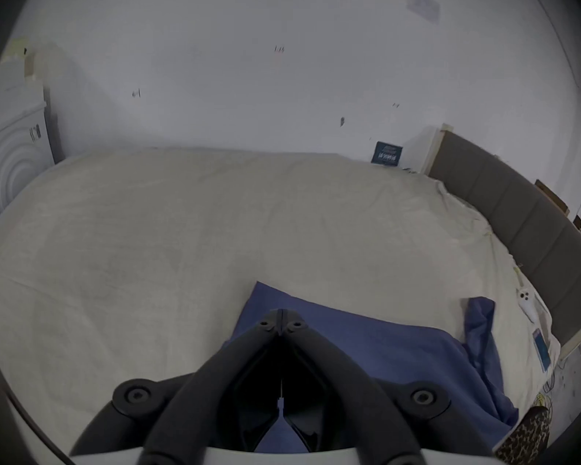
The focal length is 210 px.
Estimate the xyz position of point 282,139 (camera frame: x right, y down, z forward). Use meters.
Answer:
(-0.036, -0.427, 0.893)

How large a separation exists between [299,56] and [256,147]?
463mm

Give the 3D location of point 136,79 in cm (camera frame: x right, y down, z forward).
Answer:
(-68.7, -67.8, 57.8)

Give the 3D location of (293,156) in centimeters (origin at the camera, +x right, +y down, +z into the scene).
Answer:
(1.5, -31.7, 83.1)

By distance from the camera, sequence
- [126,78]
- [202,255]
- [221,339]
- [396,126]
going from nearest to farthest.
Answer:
[221,339] → [202,255] → [126,78] → [396,126]

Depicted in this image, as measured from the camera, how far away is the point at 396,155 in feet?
3.319

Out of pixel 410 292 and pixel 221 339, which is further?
pixel 410 292

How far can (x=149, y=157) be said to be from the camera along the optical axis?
2.163ft

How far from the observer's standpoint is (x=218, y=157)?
72.7cm

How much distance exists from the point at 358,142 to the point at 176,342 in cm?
106.2

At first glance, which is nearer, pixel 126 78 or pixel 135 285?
pixel 135 285

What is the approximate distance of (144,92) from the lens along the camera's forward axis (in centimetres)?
63.1

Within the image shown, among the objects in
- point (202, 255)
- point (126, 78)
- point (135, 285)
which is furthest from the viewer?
point (126, 78)

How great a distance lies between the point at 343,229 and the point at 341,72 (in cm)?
73.3

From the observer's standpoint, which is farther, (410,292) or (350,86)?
(350,86)

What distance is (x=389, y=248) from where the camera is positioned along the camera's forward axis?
0.470 meters

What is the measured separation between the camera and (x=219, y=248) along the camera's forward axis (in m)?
0.382

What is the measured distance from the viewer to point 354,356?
0.882ft

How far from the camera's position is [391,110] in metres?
0.848

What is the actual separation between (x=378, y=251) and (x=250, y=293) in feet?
0.994

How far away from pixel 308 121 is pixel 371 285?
0.774 metres

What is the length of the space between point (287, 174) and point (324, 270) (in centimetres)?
40.1

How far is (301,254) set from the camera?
0.410 meters
